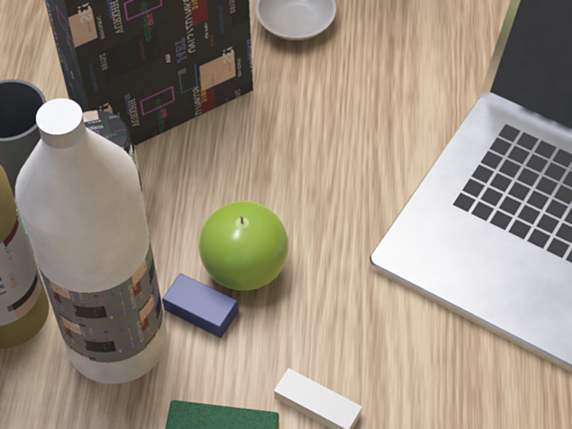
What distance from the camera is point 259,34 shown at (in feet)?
4.114

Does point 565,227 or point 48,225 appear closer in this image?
point 48,225

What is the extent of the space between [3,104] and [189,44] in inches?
7.28

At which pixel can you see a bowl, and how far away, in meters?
(295,17), 1.262 meters

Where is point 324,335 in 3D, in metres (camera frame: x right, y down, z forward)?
(0.033, 0.106, 1.057)

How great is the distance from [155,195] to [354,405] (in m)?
0.288

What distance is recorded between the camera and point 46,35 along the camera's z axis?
1255 millimetres

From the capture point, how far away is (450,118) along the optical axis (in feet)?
3.907

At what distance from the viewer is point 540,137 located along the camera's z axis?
1162mm

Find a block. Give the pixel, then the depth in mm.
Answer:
[317, 401], 1006 mm

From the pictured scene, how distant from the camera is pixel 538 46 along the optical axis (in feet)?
3.712

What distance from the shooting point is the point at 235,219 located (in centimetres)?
103.8

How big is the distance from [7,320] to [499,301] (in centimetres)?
42.4

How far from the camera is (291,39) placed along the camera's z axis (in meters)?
1.230

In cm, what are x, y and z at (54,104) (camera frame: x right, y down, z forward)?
(-15.4, -7.3, 80.4)

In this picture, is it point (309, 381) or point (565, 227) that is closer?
point (309, 381)

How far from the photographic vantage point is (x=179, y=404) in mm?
984

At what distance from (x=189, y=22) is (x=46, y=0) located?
12.7cm

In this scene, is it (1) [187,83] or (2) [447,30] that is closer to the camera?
(1) [187,83]
